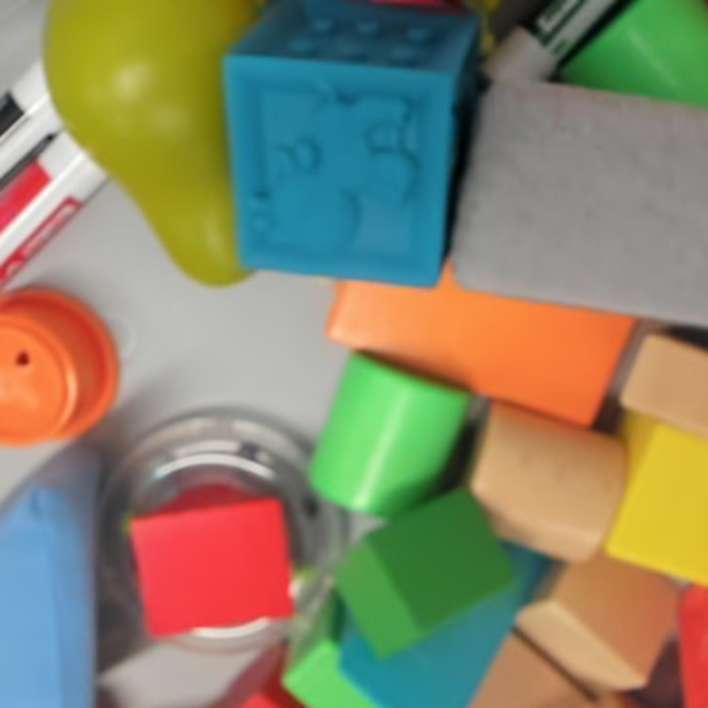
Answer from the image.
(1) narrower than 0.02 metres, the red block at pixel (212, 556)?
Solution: no
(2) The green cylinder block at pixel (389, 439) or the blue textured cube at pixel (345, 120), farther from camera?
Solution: the green cylinder block
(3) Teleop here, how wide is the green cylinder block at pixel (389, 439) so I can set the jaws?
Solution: approx. 0.04 metres
